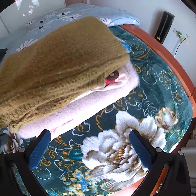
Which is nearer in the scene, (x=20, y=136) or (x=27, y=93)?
(x=27, y=93)

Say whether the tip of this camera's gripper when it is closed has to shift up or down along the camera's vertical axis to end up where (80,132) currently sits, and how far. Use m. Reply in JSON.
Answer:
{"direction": "down", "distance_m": 0.047}

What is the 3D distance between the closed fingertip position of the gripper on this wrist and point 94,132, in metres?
0.110

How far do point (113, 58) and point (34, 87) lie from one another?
113 mm

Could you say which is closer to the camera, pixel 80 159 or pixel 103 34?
pixel 103 34

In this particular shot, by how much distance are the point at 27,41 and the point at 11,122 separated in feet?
1.748

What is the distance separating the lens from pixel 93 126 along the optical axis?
23.4 cm

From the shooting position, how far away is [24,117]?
0.109m

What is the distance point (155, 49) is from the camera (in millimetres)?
372

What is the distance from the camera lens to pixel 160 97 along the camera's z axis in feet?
0.857

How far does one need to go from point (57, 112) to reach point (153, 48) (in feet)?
1.725

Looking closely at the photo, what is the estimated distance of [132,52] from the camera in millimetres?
339

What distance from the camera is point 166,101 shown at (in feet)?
0.847

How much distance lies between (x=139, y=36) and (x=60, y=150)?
65.2 centimetres

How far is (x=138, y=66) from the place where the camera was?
0.308 metres

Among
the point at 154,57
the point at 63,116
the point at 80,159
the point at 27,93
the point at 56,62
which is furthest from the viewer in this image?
the point at 154,57

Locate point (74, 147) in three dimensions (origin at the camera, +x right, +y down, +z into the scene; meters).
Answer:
(-0.060, 0.129, 0.211)

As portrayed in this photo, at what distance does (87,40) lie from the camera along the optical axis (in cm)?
12.9

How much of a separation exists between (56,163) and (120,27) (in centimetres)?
73.9

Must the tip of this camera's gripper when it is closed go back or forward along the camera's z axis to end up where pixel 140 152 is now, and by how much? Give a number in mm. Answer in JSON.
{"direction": "back", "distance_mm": 50}

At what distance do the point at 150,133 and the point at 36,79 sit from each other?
29.5 cm

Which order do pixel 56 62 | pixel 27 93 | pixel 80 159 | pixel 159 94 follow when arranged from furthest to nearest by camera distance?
pixel 159 94
pixel 80 159
pixel 56 62
pixel 27 93

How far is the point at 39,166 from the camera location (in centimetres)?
18.0

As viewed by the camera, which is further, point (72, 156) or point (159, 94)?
point (159, 94)

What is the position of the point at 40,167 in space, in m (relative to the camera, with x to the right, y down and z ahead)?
(-0.167, 0.209, 0.178)

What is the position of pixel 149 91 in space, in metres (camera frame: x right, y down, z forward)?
(0.169, -0.022, 0.268)

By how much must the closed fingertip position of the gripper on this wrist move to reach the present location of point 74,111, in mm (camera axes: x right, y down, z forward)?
(-33, -18, 44)
